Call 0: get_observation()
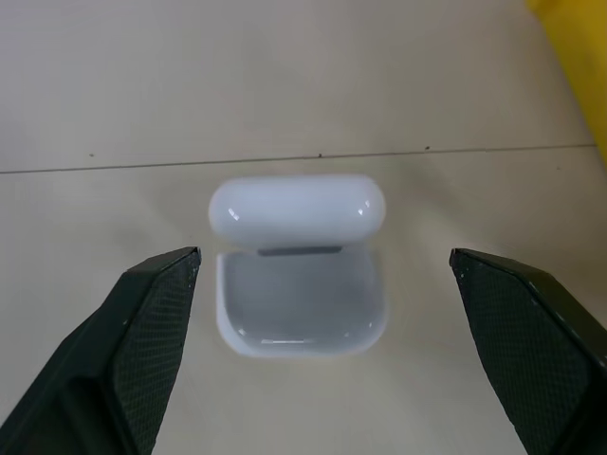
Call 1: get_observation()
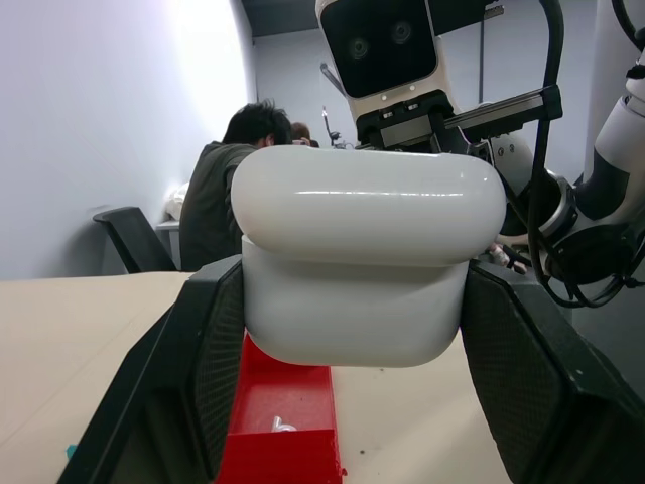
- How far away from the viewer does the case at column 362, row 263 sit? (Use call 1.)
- roughly 81 mm
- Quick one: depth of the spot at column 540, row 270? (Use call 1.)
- roughly 282 mm
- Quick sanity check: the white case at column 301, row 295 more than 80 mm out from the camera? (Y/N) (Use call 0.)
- Y
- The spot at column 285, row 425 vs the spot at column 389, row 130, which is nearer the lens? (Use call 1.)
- the spot at column 389, row 130
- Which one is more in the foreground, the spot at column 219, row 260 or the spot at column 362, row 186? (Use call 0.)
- the spot at column 362, row 186
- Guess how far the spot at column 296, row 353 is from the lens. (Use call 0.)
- roughly 114 mm
